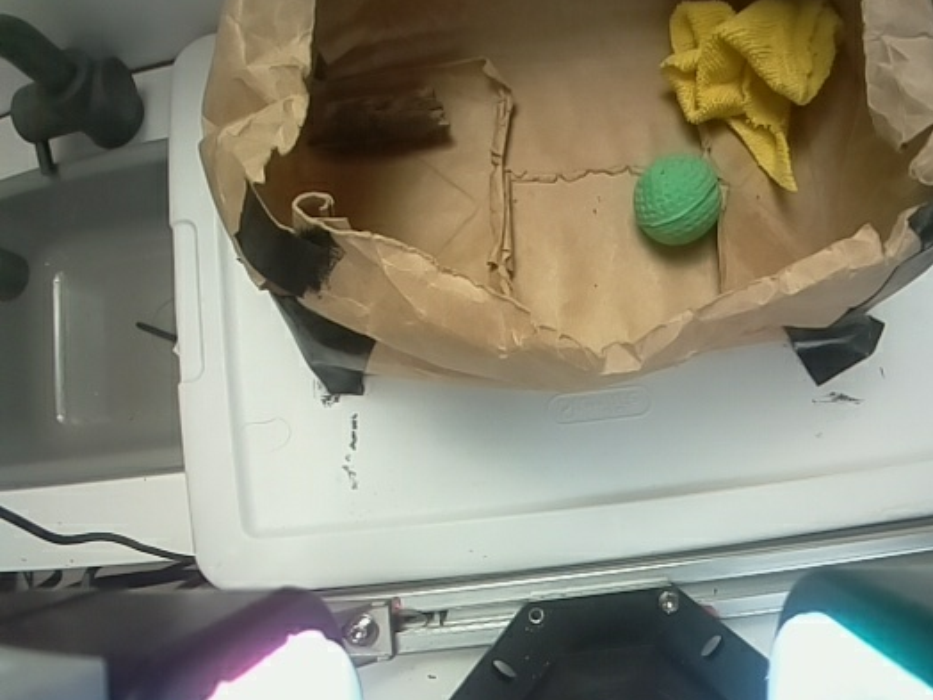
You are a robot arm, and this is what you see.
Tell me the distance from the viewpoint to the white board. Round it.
28 cm.
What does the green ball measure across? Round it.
4 cm.
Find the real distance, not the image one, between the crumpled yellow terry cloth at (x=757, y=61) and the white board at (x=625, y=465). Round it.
19 cm.
